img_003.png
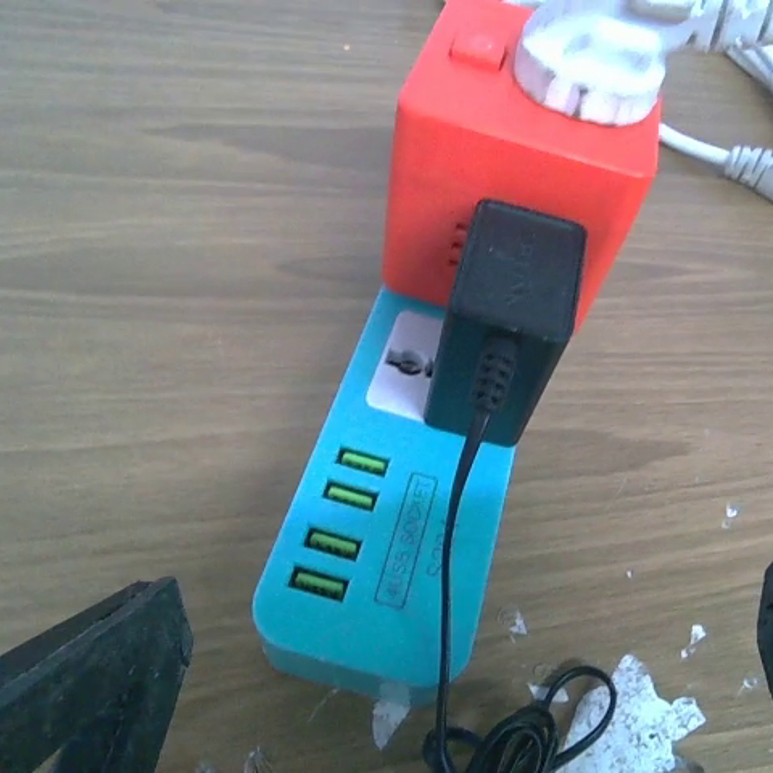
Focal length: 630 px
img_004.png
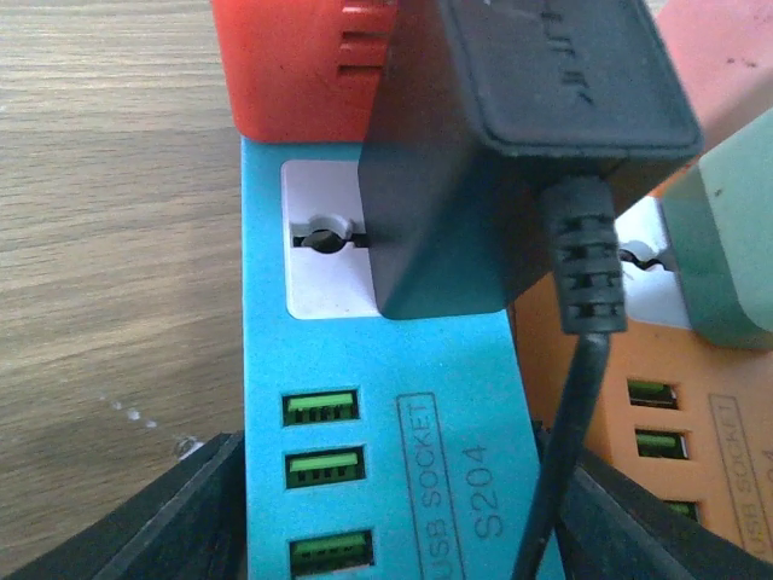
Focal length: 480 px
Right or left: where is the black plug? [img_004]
right
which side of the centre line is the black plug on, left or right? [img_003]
right
